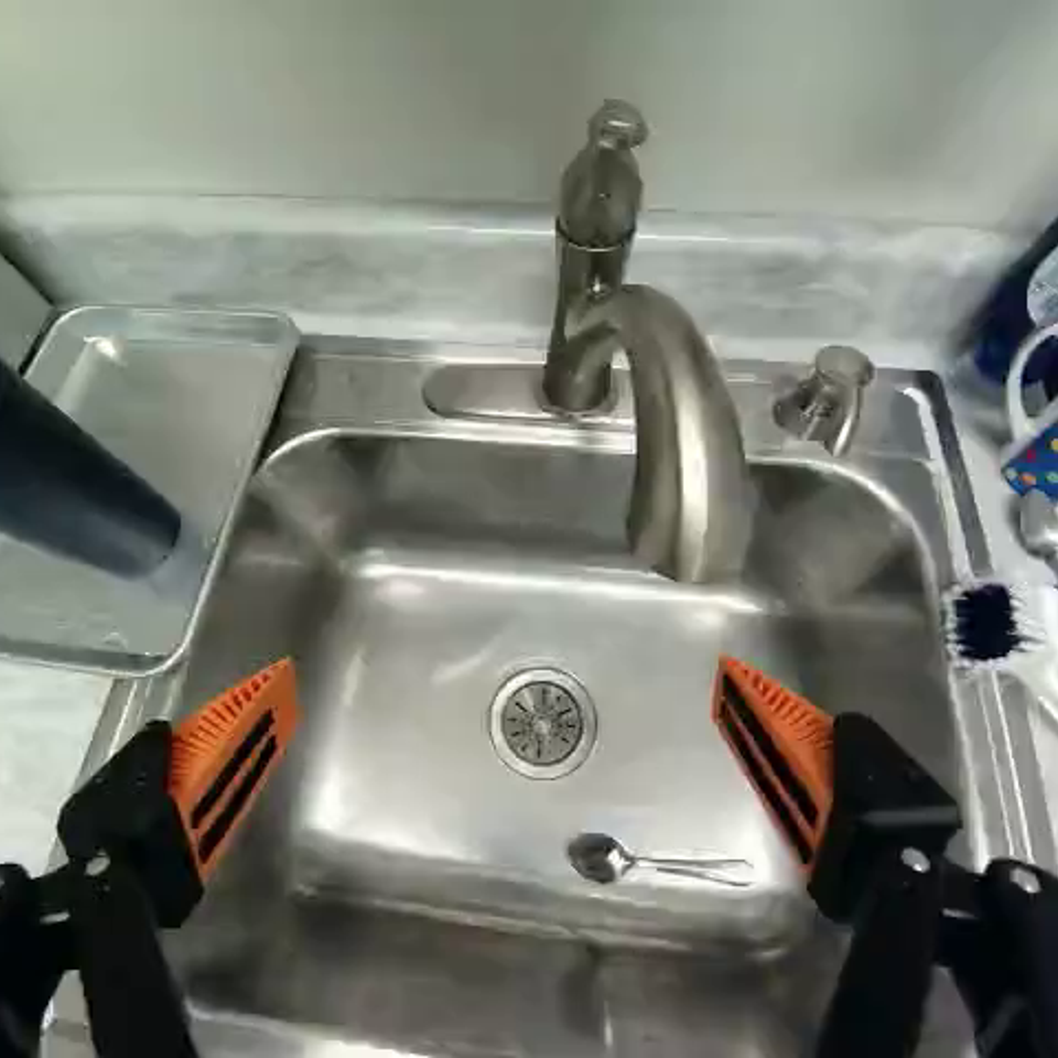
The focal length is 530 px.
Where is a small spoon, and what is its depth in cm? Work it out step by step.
Pixel: (657, 862)
Edges: (567, 857), (747, 863)
Size in pixels = √((747 − 567)² + (863 − 857)²) = 180 px
Real size ≈ 16.7 cm
Distance from the camera = focal length × real size / size in pixels = 530 × 16.7 / 180 = 49.2 cm
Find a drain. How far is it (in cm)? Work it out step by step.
Pixel: (545, 719)
Edges: (543, 668), (543, 779)
Size in pixels = 779 − 668 = 111 px
Real size ≈ 11.2 cm
Distance from the camera = focal length × real size / size in pixels = 530 × 11.2 / 111 = 53.5 cm
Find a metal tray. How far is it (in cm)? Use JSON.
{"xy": [168, 402], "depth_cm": 47.4}
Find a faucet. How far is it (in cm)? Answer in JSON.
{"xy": [684, 441], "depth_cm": 20.5}
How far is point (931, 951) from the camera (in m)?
0.089
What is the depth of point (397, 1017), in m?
0.329
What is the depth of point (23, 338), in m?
0.451
